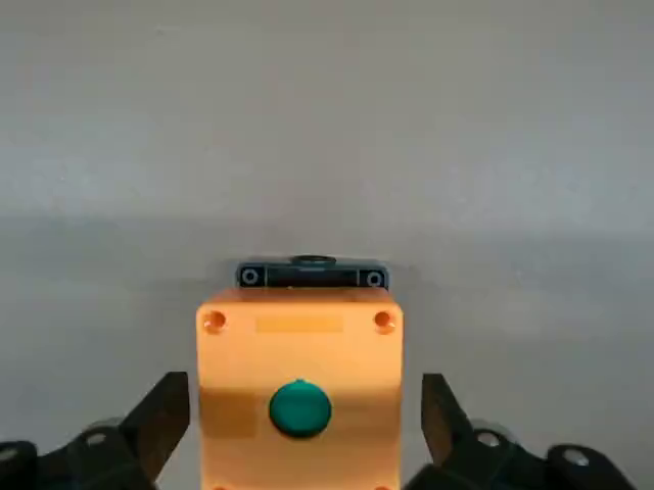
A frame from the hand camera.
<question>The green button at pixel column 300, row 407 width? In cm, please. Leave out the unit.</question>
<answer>2.1</answer>
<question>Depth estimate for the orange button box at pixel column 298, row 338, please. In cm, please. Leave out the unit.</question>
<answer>13.1</answer>
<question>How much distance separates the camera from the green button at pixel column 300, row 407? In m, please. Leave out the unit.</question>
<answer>0.132</answer>
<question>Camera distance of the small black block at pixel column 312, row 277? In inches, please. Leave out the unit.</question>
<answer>7.1</answer>
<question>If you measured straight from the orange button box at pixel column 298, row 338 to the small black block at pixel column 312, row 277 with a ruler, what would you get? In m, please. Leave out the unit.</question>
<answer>0.052</answer>
